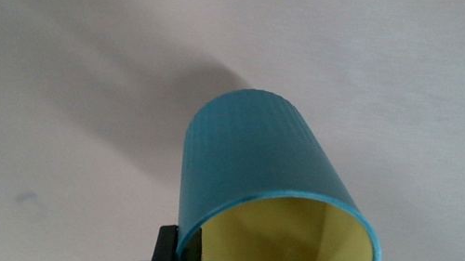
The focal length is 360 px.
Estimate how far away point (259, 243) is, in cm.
18.9
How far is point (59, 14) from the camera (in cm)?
26.3
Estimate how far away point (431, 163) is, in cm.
28.1
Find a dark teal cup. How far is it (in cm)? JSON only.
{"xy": [264, 194], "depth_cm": 11.5}
